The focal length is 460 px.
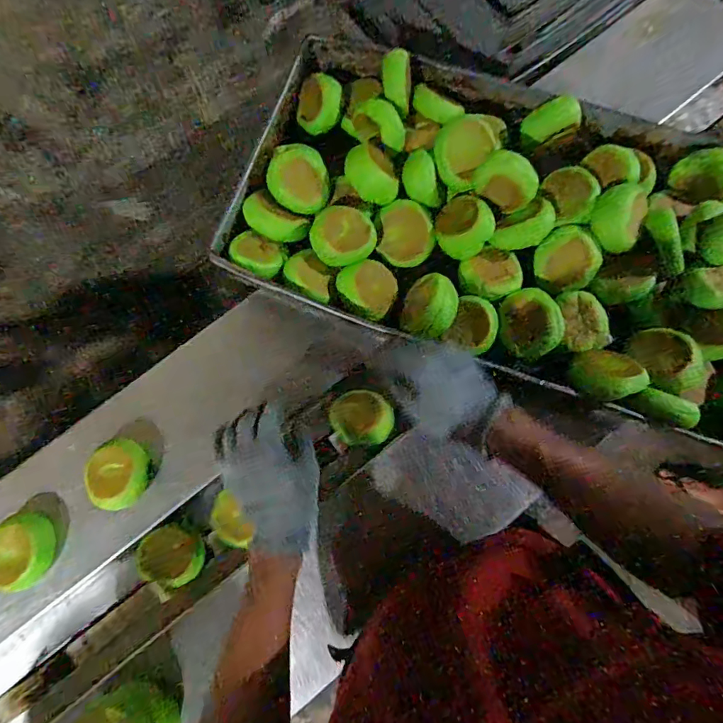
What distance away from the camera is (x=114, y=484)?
21.72 inches

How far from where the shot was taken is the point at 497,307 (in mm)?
564

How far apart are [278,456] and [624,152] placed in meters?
0.576

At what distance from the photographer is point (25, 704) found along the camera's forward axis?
22.57 inches

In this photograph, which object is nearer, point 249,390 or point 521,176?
point 521,176

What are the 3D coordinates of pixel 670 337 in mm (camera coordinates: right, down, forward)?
(374, -30, 559)

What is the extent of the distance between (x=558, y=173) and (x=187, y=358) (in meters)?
0.539

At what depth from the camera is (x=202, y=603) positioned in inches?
21.60

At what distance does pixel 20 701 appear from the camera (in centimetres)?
57.0

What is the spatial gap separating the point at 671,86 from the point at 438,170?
0.566 m

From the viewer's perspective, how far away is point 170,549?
554 millimetres

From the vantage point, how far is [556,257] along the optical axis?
57.1 centimetres

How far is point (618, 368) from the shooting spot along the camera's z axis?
0.544m

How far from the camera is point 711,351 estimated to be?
1.810ft

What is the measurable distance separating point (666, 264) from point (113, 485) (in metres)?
0.715

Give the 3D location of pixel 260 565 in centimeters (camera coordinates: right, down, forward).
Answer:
(-12.5, 25.3, 57.1)

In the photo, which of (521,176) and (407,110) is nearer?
(521,176)

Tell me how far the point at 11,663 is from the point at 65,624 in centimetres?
8.8

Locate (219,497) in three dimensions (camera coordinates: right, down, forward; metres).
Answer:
(-0.180, 0.171, 0.584)

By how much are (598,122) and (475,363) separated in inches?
14.27

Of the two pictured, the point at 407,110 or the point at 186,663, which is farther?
the point at 407,110
